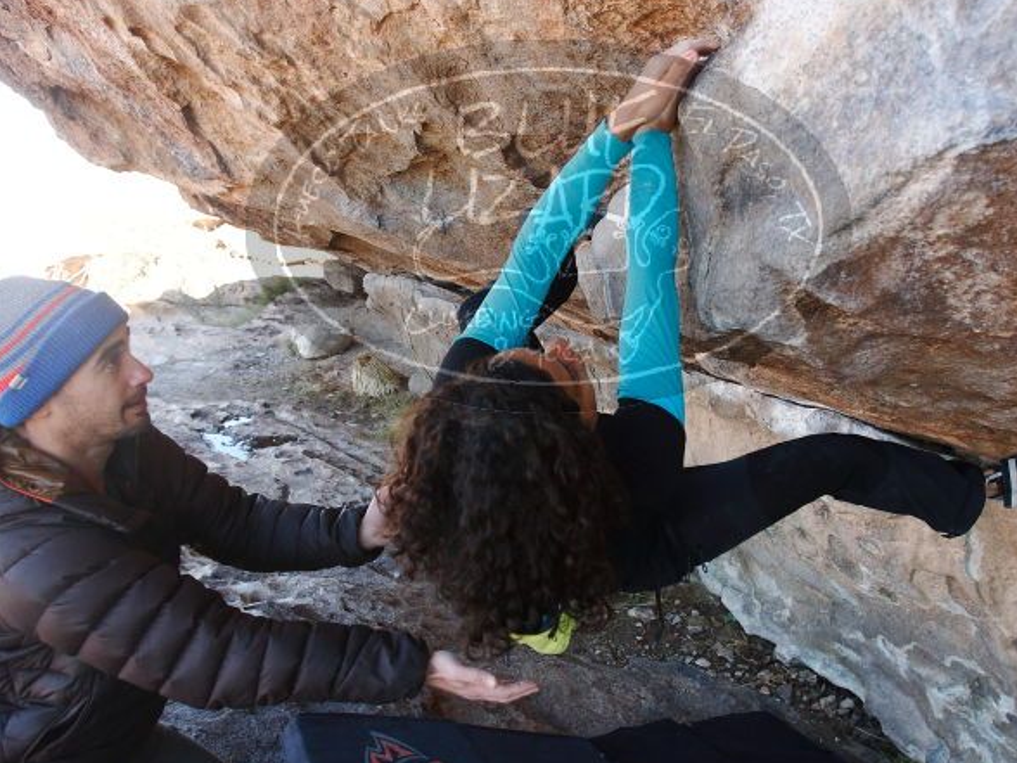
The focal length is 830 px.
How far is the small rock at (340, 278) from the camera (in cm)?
687.9
